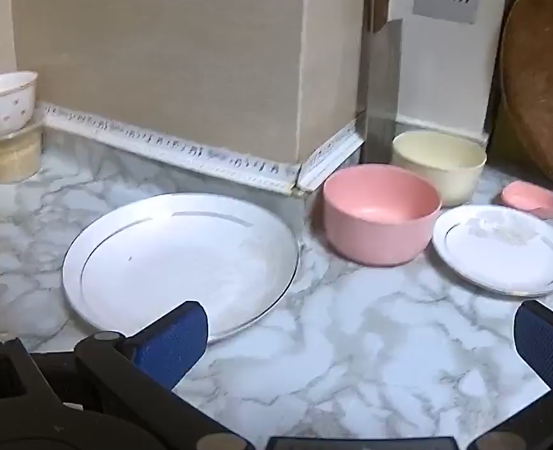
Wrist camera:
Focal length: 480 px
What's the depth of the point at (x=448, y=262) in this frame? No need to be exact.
approximately 43 cm
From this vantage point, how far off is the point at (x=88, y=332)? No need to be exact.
approximately 36 cm
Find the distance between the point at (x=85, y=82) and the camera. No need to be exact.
approximately 54 cm
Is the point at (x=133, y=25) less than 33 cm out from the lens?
no
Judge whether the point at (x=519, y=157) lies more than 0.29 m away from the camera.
yes
